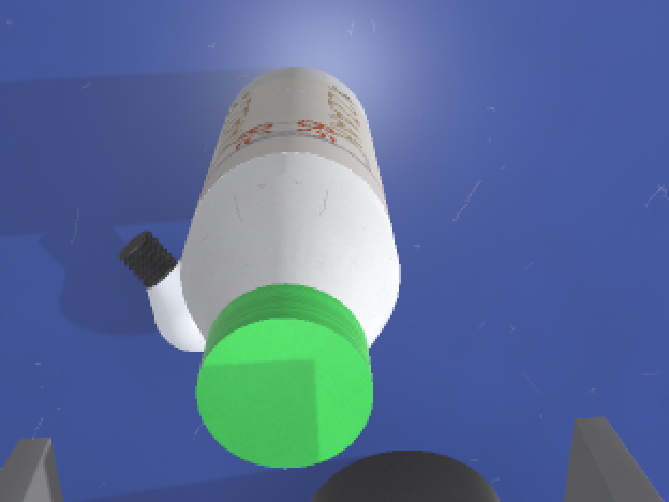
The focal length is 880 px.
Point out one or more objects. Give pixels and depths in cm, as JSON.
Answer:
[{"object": "bottle", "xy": [290, 271], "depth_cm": 16.1}, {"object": "bulb", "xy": [164, 290], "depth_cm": 28.4}]

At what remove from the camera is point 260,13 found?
27.2cm

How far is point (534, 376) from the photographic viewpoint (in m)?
0.326

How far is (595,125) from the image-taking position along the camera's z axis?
0.948 ft

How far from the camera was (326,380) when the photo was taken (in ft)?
0.482

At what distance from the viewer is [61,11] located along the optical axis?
27.1 cm

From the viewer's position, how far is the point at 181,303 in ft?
0.926
